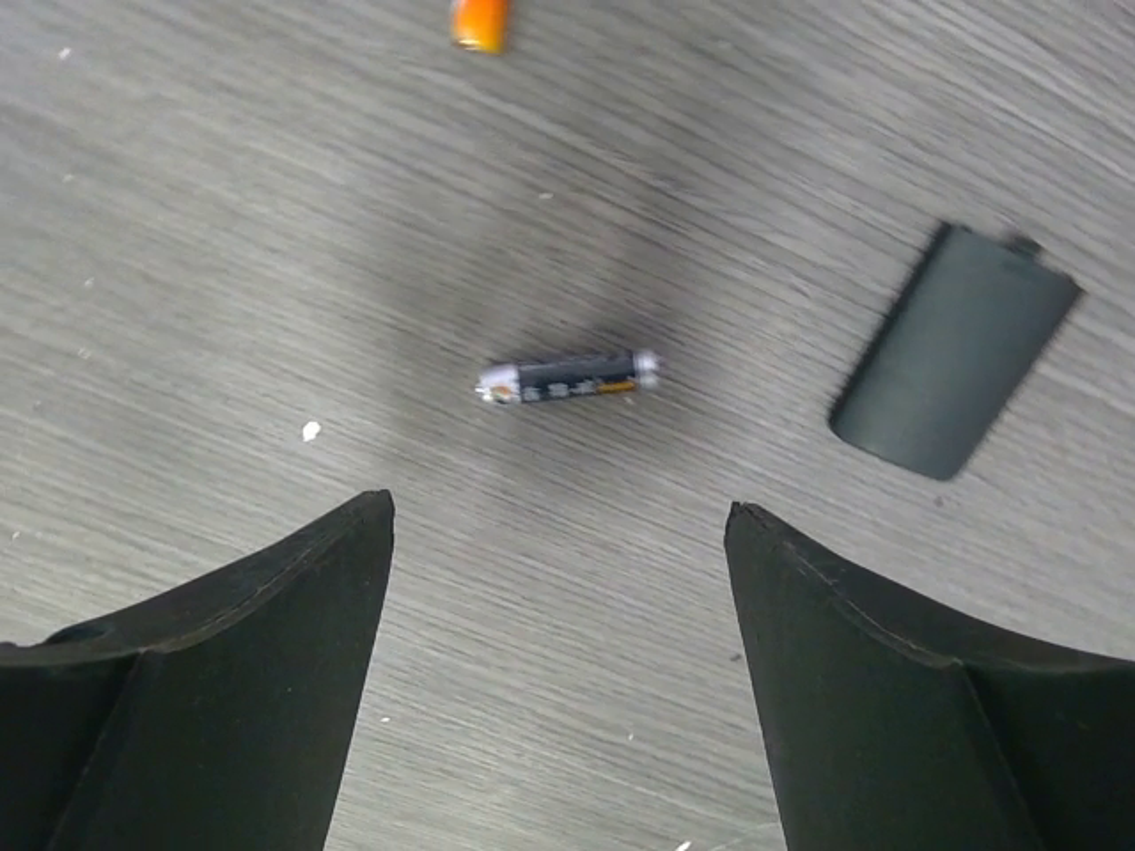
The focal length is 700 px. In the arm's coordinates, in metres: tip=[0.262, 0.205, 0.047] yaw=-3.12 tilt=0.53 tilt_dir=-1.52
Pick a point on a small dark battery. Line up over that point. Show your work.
Small dark battery: pixel (557, 380)
Spot straight below the gripper: (561, 451)
Error right in the picture ≈ -0.001 m
Error up in the picture ≈ 0.021 m
Picture right, in the arm's axes = (cos(yaw), sin(yaw)) = (cos(-3.12), sin(-3.12)) = (-1.000, -0.022)
Picture up, in the arm's axes = (-sin(yaw), cos(yaw)) = (0.022, -1.000)
Move = error right × picture right + error up × picture up = -0.001 × (-1.000, -0.022) + 0.021 × (0.022, -1.000) = (0.001, -0.021) m
New position = tip + move = (0.262, 0.205) + (0.001, -0.021) = (0.263, 0.184) m
Distance to move = √(0.001² + (-0.021)²) = 0.021 m
Lined up before the move (within 0.02 m)? 0.021 ≥ 0.02, so no
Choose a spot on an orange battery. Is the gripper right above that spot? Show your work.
Orange battery: pixel (479, 31)
Spot straight below the gripper: (561, 451)
Error right in the picture ≈ -0.017 m
Error up in the picture ≈ 0.094 m
Picture right, in the arm's axes = (cos(yaw), sin(yaw)) = (cos(-3.12), sin(-3.12)) = (-1.000, -0.022)
Picture up, in the arm's axes = (-sin(yaw), cos(yaw)) = (0.022, -1.000)
Move = error right × picture right + error up × picture up = -0.017 × (-1.000, -0.022) + 0.094 × (0.022, -1.000) = (0.019, -0.094) m
New position = tip + move = (0.262, 0.205) + (0.019, -0.094) = (0.281, 0.111) m
Distance to move = √(0.019² + (-0.094)²) = 0.096 m
Lined up (within 0.02 m)? 0.096 ≥ 0.02, so no
